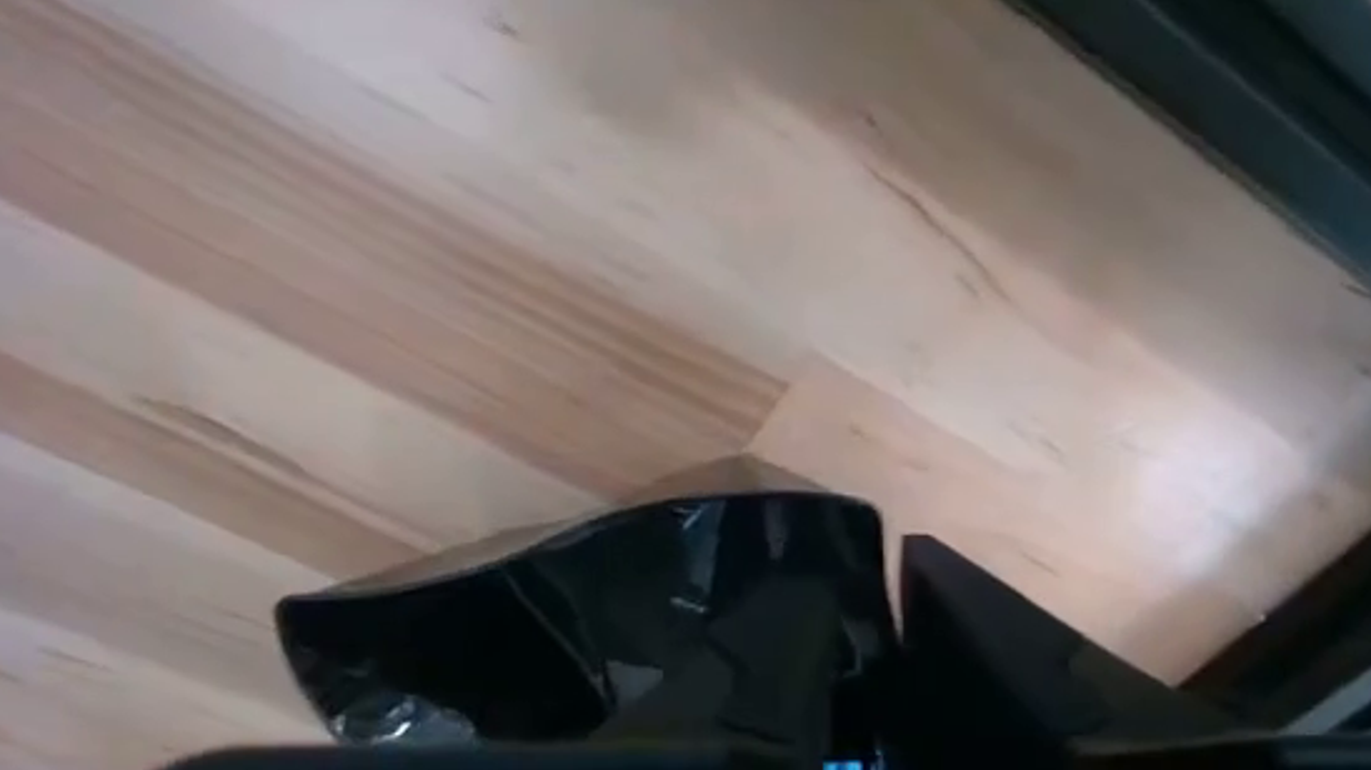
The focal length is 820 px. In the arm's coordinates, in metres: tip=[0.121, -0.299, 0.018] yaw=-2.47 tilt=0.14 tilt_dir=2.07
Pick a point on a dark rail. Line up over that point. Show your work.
Dark rail: at (1284, 126)
Spot straight below the gripper: (867, 450)
Error right in the image ≈ 0.049 m
Error up in the image ≈ 0.054 m
Image right, in the arm's axes = (cos(yaw), sin(yaw)) = (cos(-2.47), sin(-2.47)) = (-0.783, -0.622)
Image up, in the arm's axes = (-sin(yaw), cos(yaw)) = (0.622, -0.783)
Move = error right * image right + error up * image up = 0.049 * (-0.783, -0.622) + 0.054 * (0.622, -0.783) = (-0.005, -0.073) m
Target = tip + move = (0.121, -0.299) + (-0.005, -0.073) = (0.116, -0.372) m
Distance to move = sqrt((-0.005)^2 + (-0.073)^2) = 0.073 m
Lined up to begin with (within 0.02 m)? 0.073 >= 0.02, so no
